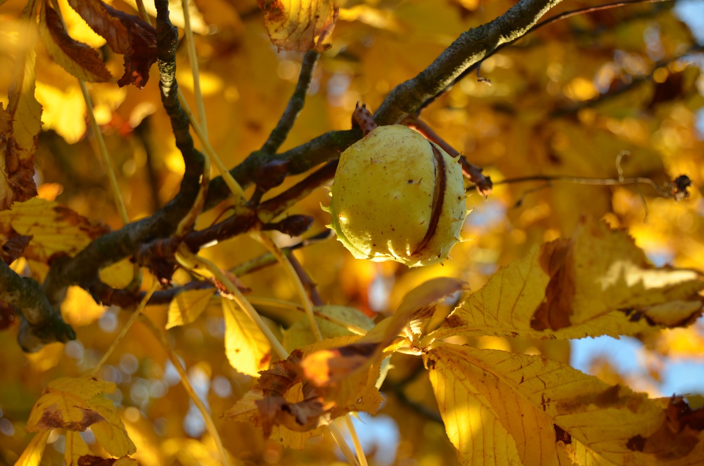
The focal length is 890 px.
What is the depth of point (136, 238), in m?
0.401
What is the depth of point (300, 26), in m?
0.350
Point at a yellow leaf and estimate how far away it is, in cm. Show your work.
Location: (82, 415)
Edge pixels: (42, 395), (133, 445)
Apparent span = sqrt((133 - 42)^2 + (445 - 395)^2) = 104 px
Actual span ≈ 4.1 cm
Distance = focal length * actual span / apparent span = 890 * 4.1 / 104 = 35.1 cm
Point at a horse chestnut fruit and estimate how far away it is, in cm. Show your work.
Location: (397, 198)
Edge pixels: (359, 140), (439, 261)
Apparent span = sqrt((439 - 359)^2 + (261 - 140)^2) = 145 px
Actual span ≈ 5.5 cm
Distance = focal length * actual span / apparent span = 890 * 5.5 / 145 = 33.8 cm
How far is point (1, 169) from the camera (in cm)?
33.4
